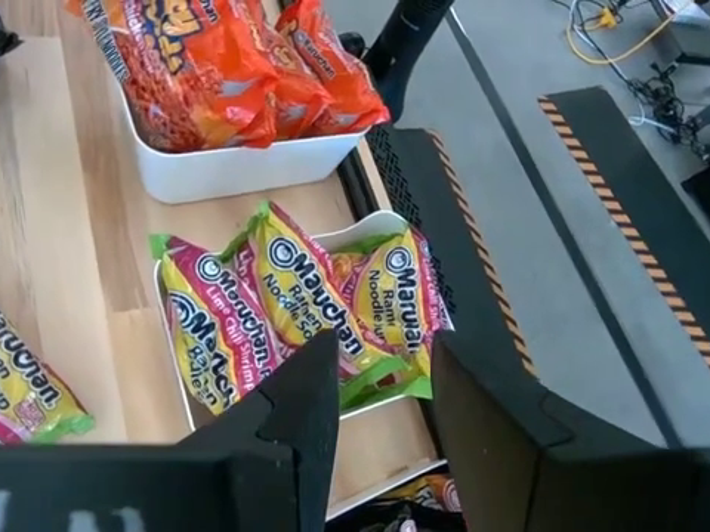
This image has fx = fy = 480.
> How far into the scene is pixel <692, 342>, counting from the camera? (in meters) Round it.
approx. 1.86 meters
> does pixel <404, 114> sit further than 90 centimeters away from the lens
yes
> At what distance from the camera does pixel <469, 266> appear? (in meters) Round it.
approx. 1.59 meters
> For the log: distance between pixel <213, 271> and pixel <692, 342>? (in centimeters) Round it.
approx. 214 centimeters
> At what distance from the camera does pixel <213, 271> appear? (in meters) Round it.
approx. 0.25 meters
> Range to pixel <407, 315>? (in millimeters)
approx. 344 millimeters
